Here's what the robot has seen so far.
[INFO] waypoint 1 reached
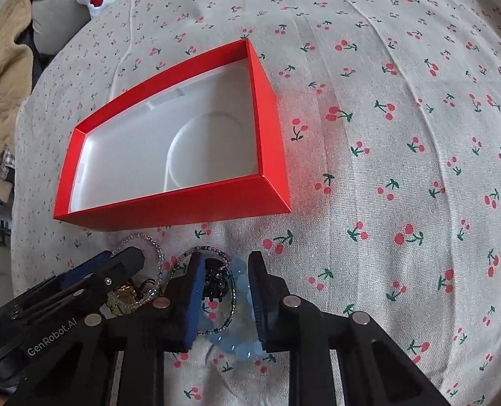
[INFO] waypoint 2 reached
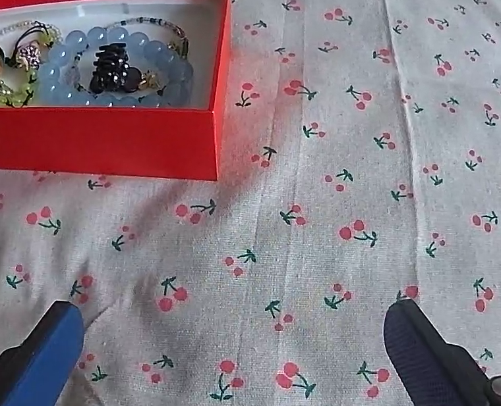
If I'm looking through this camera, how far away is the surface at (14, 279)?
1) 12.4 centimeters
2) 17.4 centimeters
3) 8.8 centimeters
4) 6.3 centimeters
2) 17.4 centimeters
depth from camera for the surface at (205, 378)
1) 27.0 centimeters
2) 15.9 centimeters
2) 15.9 centimeters
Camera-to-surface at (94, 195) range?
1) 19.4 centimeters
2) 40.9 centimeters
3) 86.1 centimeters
1) 19.4 centimeters
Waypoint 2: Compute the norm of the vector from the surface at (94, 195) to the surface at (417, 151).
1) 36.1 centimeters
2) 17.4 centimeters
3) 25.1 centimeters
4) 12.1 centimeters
2) 17.4 centimeters
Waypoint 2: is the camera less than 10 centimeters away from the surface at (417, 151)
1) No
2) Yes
1) No
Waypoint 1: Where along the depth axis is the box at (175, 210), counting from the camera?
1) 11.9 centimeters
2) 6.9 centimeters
1) 11.9 centimeters
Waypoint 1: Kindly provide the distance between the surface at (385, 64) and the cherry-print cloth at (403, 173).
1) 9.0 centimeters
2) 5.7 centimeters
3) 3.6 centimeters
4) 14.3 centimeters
1) 9.0 centimeters
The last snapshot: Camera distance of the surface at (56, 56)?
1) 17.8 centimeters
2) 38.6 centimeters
1) 17.8 centimeters
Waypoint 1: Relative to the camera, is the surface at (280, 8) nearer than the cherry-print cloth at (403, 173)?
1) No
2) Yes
1) No
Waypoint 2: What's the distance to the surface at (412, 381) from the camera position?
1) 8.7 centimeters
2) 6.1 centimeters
1) 8.7 centimeters
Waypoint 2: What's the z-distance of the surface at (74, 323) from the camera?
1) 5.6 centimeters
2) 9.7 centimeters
2) 9.7 centimeters
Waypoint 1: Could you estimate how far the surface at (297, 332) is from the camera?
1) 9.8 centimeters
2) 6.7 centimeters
2) 6.7 centimeters
